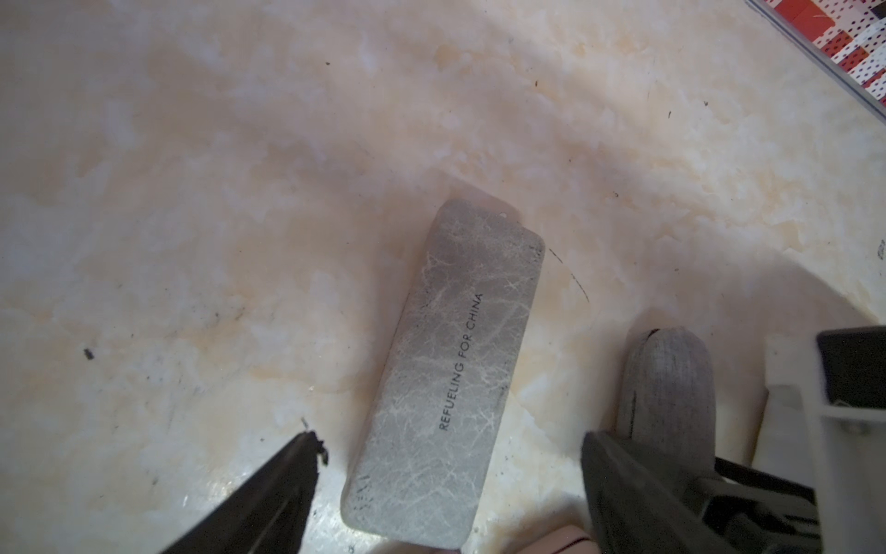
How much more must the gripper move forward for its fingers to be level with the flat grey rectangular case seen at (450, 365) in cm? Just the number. 5.8
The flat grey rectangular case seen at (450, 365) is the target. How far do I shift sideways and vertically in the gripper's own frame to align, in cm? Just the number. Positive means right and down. 0.3, 2.1
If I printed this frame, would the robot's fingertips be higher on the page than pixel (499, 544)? yes
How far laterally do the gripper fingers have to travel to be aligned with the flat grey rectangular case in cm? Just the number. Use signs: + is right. 0.3
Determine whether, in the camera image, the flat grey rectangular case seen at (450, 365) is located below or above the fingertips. above
